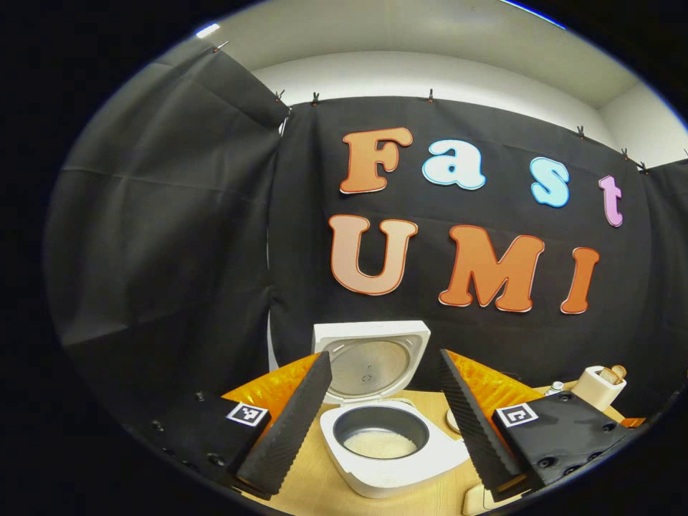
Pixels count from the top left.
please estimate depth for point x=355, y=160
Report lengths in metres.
~0.815 m.
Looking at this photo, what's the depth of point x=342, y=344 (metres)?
~0.369 m.
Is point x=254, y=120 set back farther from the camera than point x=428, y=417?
Yes.
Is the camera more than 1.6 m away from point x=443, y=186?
No.
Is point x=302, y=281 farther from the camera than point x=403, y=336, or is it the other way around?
Point x=302, y=281.
